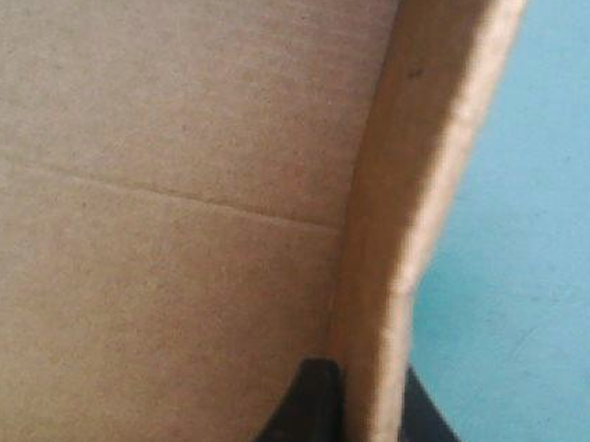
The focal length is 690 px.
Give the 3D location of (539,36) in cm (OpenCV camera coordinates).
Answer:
(6.1, -4.6, 16.8)

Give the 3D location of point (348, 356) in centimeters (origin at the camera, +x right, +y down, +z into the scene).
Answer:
(0.9, 2.4, 12.0)

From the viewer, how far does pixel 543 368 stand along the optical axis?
0.178m

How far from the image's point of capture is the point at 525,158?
0.564ft

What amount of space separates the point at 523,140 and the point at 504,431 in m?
0.078

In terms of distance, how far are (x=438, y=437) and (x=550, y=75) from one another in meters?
0.112

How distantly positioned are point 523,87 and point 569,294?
0.182 feet

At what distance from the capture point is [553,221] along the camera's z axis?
174 mm

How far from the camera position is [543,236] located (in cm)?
17.4

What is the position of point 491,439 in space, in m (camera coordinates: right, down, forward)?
(0.053, 0.059, 0.181)

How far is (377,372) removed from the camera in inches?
4.22

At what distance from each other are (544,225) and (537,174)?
1.3cm

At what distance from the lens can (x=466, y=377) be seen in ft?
0.588

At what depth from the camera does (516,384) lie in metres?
0.179

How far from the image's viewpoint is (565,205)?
17.4 centimetres

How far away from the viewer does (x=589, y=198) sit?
0.174 m
